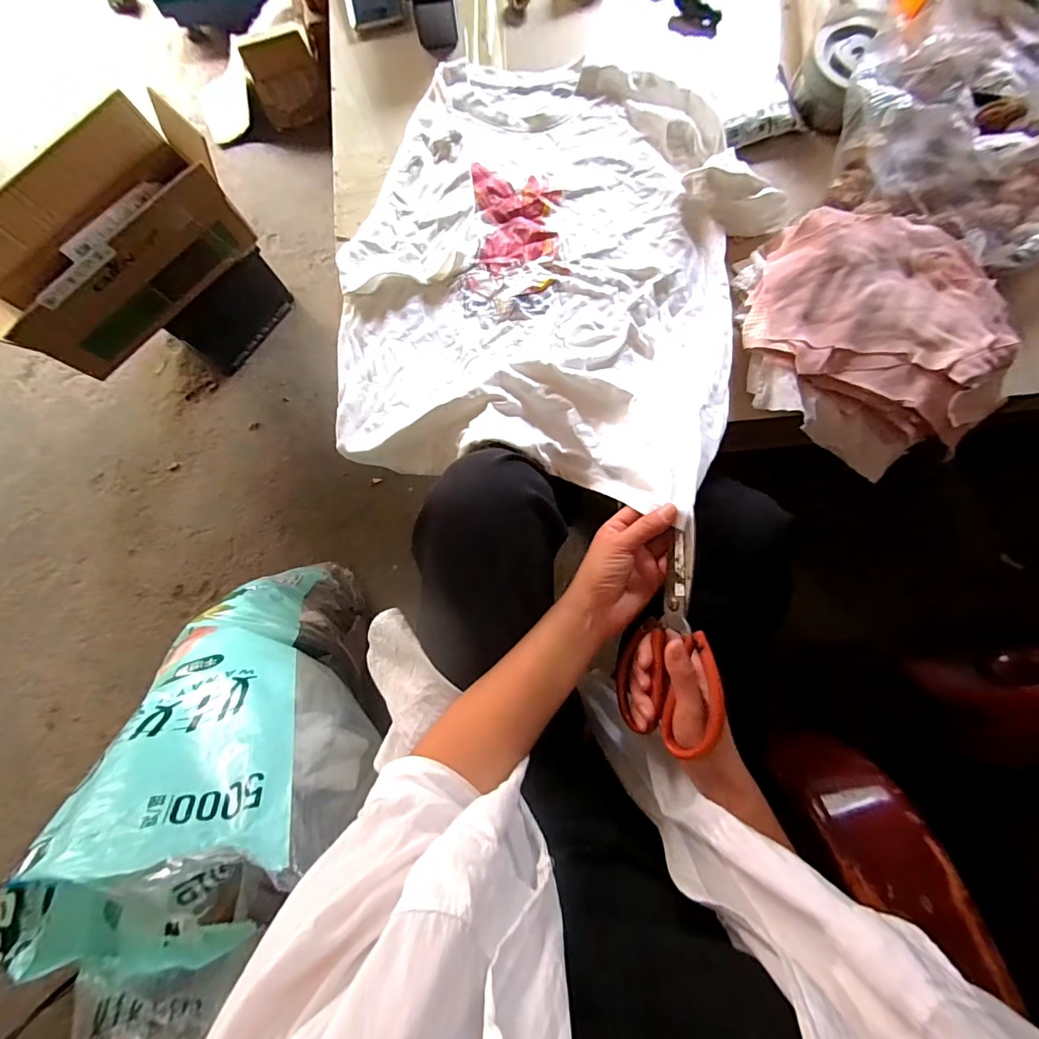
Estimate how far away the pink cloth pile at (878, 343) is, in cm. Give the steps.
Edge pixels: (741, 339), (1018, 339)
Real size: about 29.8 cm
Size in pixels = 1018 - 741 = 277 px
Focal length: about 460 px
Distance = focal length * real size / size in pixels = 460 * 29.8 / 277 = 49.5 cm
